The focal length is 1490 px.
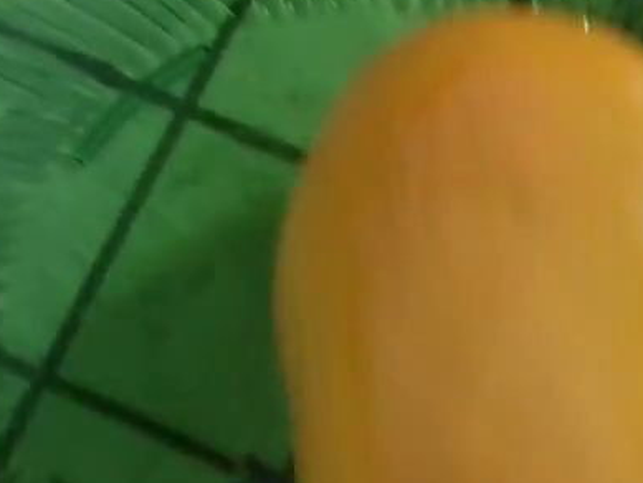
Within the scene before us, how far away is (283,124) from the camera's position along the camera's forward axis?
0.769 feet

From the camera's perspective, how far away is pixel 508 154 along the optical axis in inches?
5.49

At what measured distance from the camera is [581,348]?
0.434 feet

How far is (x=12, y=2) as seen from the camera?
0.239 m

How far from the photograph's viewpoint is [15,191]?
23.1cm

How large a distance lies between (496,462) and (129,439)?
10.1cm

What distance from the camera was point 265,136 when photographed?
0.767 feet

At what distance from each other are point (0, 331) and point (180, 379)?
1.13 inches

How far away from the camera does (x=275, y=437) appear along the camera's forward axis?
221 mm

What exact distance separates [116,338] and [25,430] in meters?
0.019

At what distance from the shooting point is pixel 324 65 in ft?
0.777

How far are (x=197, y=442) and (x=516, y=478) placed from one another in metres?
0.098

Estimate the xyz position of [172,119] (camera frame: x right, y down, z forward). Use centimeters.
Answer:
(-2.3, -1.9, 23.4)

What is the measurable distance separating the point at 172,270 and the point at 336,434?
94 millimetres

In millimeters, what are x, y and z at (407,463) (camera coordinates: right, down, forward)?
(7, 19, 132)

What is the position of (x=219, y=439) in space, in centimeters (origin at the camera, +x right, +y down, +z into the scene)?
(-1.5, 2.9, 22.1)

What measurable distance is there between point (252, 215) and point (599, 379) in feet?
0.347

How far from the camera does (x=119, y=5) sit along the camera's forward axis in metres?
0.239
